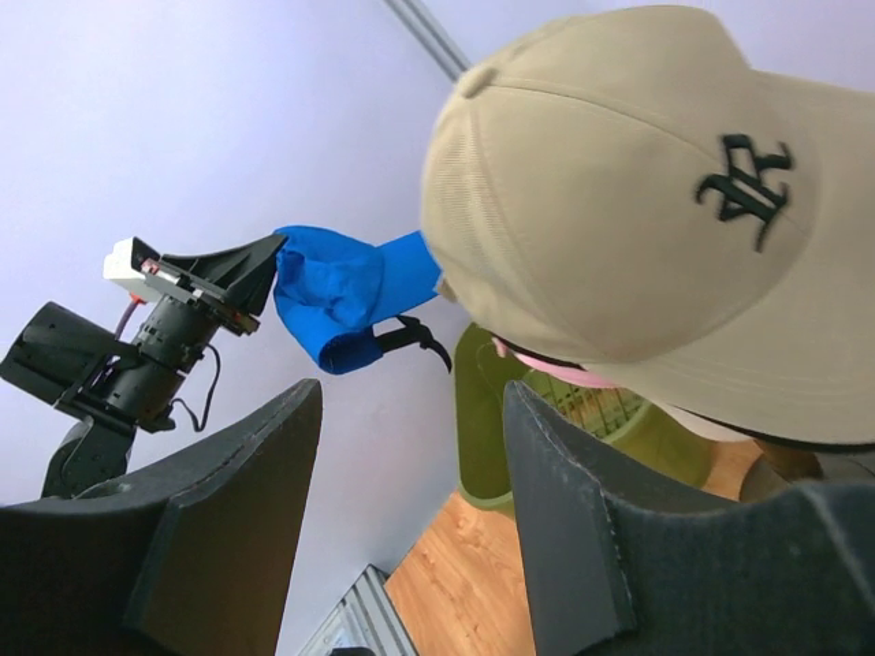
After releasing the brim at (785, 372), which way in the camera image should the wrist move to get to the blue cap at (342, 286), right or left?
left
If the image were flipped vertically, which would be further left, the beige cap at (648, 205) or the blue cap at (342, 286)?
the blue cap
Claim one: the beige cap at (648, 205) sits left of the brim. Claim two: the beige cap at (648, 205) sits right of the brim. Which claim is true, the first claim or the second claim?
the first claim
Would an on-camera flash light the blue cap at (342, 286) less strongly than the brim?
yes
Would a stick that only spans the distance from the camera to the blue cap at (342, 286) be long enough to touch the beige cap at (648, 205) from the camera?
yes
